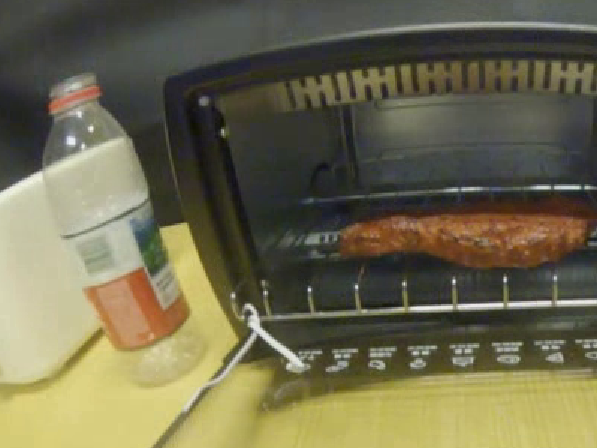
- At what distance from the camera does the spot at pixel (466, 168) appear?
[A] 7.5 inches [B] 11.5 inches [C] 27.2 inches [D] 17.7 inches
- D
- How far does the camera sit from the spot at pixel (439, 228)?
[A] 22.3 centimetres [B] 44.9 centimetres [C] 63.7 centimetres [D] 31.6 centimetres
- D
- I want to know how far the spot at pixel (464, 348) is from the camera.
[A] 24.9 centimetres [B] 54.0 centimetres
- A
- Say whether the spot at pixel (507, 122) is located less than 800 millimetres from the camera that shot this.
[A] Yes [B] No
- A
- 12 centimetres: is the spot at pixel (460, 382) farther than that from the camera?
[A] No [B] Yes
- B
